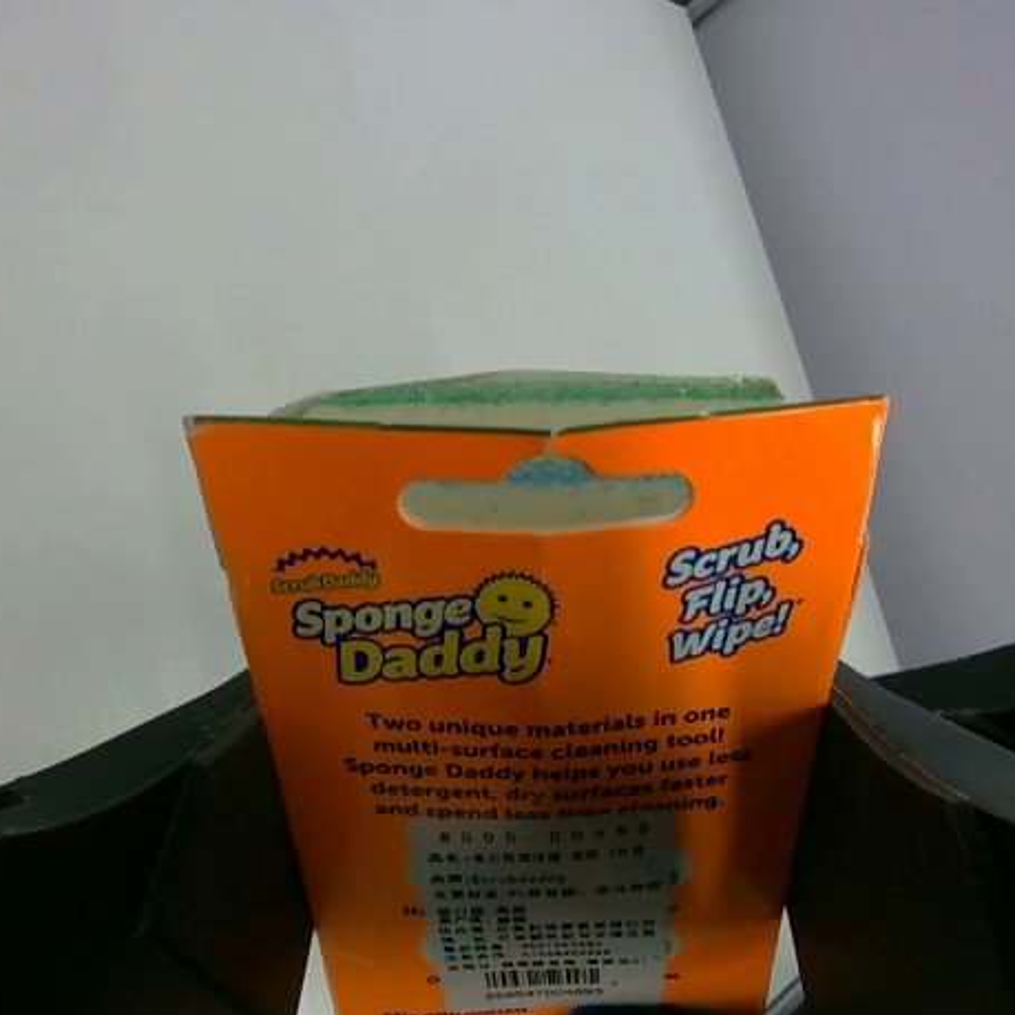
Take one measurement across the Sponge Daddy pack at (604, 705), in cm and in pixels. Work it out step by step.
Physical size ≈ 6.6 cm
Endpoints: (273, 747), (830, 677)
Apparent size = √((830 − 273)² + (747 − 677)²) = 561 px
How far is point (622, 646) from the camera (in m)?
0.094
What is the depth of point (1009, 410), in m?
0.634
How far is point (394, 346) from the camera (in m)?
0.428
